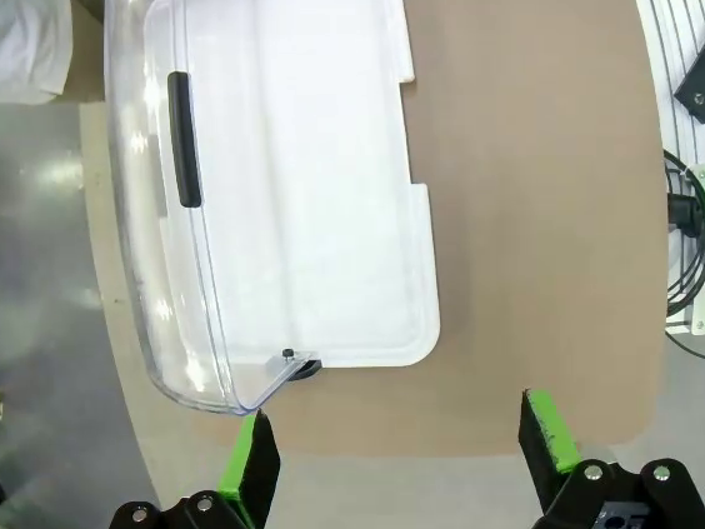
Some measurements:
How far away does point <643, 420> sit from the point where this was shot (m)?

0.447 m

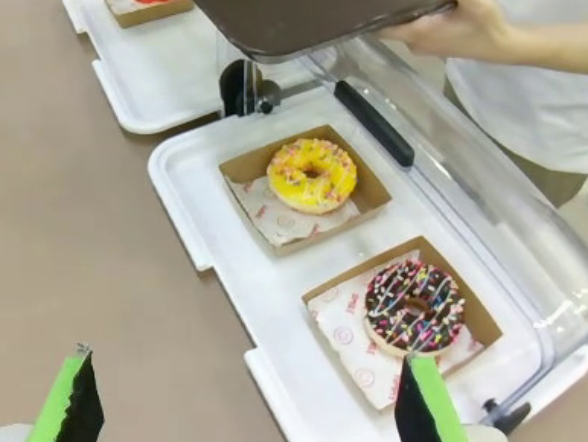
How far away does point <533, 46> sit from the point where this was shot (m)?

0.460 m

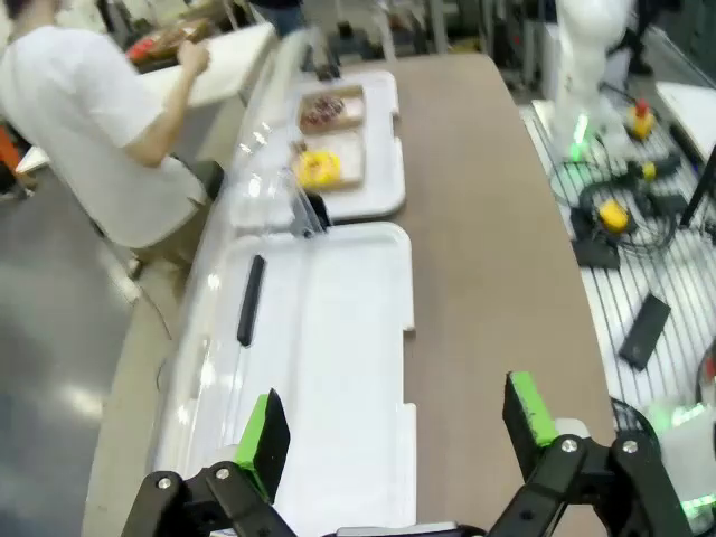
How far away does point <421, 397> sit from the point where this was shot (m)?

0.486 m

